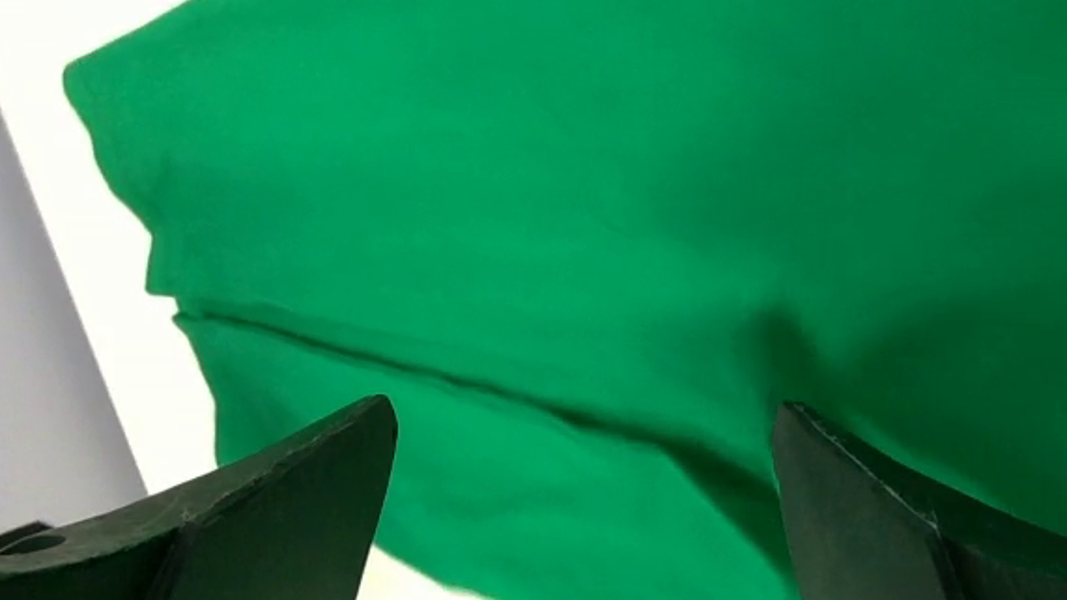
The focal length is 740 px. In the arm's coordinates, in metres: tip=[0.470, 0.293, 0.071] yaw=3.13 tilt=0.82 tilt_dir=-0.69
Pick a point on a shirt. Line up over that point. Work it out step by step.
Shirt: pixel (649, 122)
Going straight down, the gripper lands at: (690, 352)
Gap right in the picture: about -0.011 m
Gap up in the picture: about 0.053 m
Picture right, in the arm's axes = (cos(yaw), sin(yaw)) = (cos(3.13), sin(3.13)) = (-1.000, 0.012)
Picture up, in the arm's axes = (-sin(yaw), cos(yaw)) = (-0.012, -1.000)
Move = gap right * picture right + gap up * picture up = -0.011 * (-1.000, 0.012) + 0.053 * (-0.012, -1.000) = (0.010, -0.053) m
New position = tip + move = (0.470, 0.293) + (0.010, -0.053) = (0.480, 0.240) m
Length of the move = sqrt(0.010^2 + (-0.053)^2) = 0.054 m
Lined up before moving (within 0.02 m)? 0.054 >= 0.02, so no
